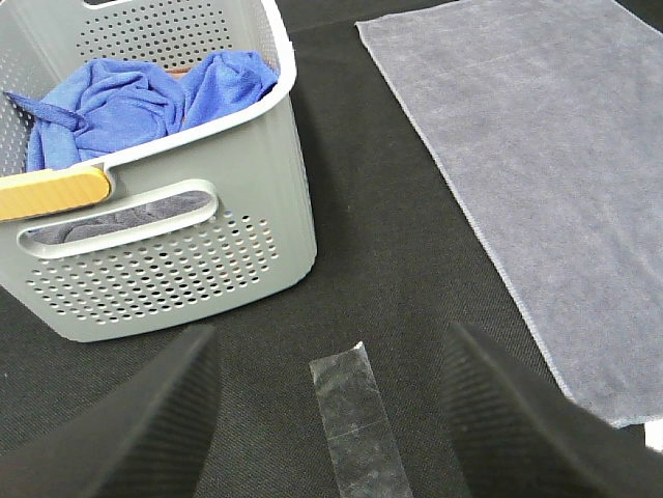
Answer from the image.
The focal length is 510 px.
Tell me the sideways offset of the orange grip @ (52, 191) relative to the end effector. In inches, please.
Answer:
Left 5.8 inches.
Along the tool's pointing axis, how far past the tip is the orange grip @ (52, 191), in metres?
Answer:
About 0.169 metres.
